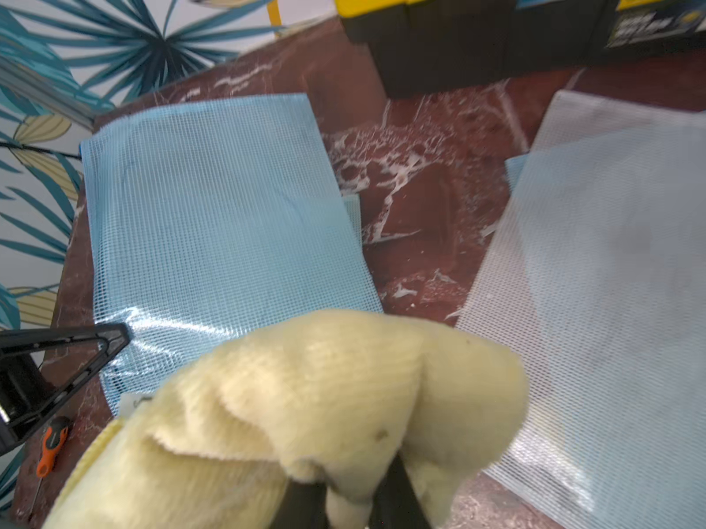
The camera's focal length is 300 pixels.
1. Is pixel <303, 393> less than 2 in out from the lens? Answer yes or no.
no
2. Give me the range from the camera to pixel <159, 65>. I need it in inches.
22.3
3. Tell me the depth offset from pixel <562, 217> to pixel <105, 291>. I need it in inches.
-1.9
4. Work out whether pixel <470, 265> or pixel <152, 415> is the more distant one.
pixel <470, 265>
